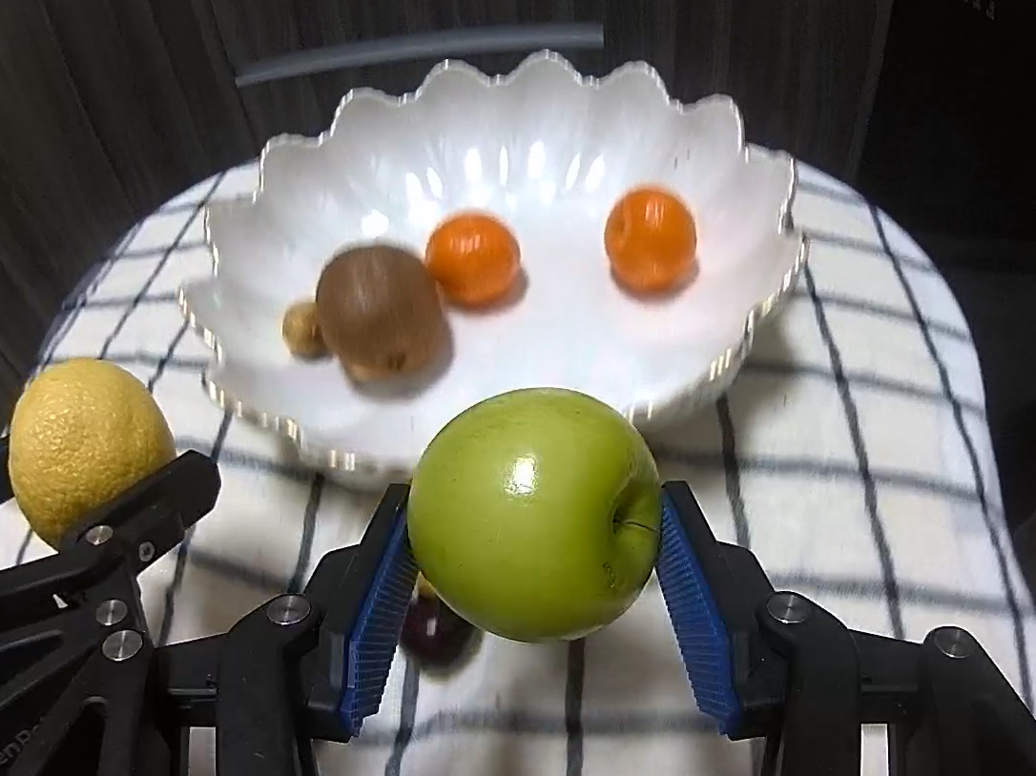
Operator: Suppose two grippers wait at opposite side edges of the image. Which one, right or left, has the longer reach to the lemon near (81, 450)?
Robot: Right.
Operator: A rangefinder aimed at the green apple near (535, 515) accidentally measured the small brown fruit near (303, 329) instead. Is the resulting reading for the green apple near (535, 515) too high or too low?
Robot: Too high.
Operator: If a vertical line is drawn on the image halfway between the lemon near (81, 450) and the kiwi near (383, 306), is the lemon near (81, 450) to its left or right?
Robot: Left.
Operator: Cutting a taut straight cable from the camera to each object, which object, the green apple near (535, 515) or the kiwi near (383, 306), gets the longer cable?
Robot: The kiwi.
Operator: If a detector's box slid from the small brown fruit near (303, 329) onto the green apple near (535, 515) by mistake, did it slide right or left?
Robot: Right.
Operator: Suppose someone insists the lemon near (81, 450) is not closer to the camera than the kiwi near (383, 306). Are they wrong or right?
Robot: Wrong.
